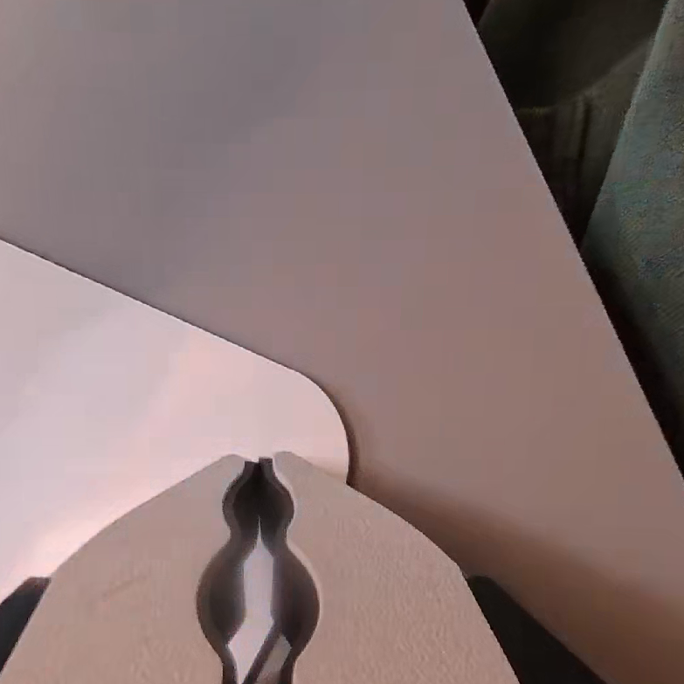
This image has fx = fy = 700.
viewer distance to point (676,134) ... 14.4 centimetres
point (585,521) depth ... 13.4 centimetres
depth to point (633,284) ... 15.1 centimetres
